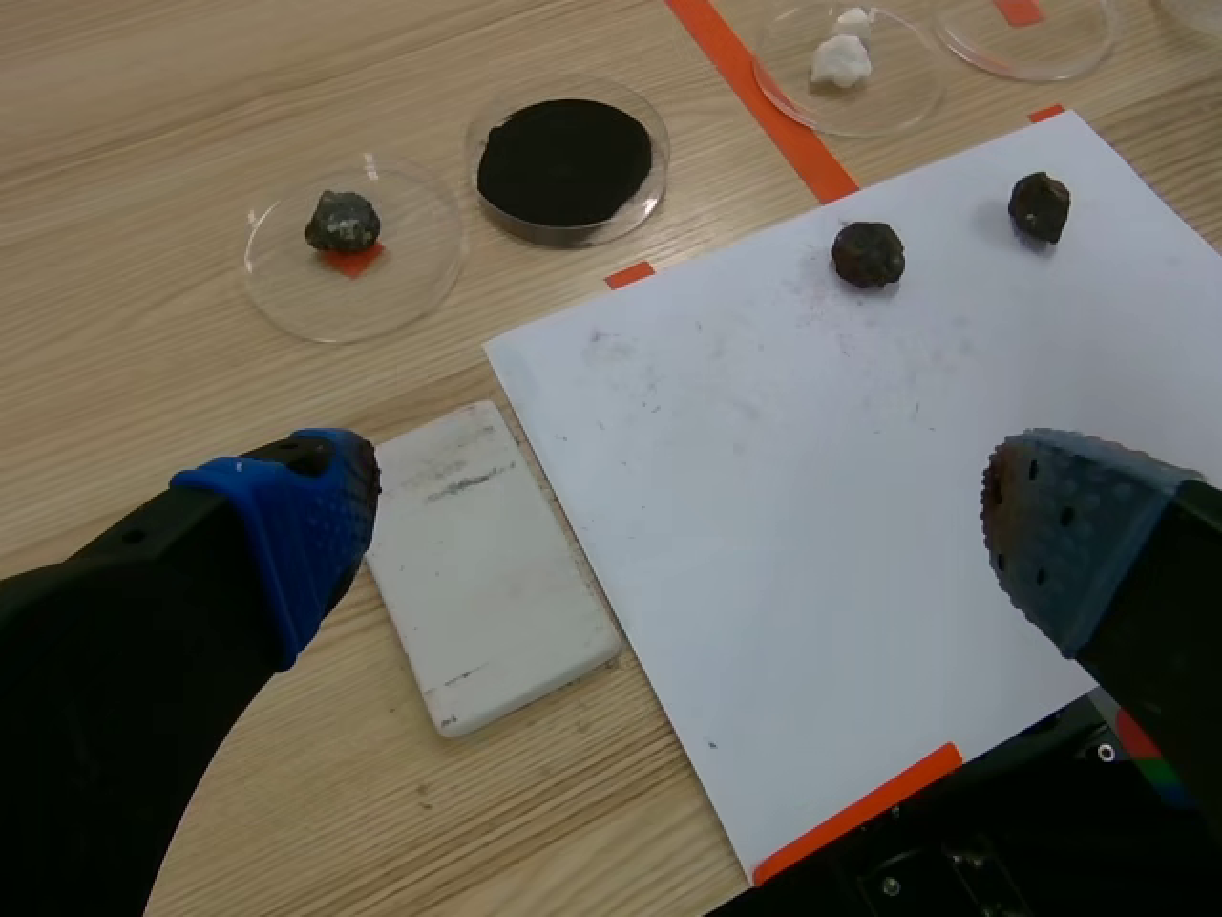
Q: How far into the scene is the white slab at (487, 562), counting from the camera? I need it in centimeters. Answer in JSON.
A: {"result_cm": 25.1}
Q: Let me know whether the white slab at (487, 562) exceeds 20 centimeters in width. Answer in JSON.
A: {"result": false}
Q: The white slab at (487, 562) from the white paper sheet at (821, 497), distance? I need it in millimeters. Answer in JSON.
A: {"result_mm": 121}
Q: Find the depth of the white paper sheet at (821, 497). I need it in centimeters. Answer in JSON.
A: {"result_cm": 27.1}
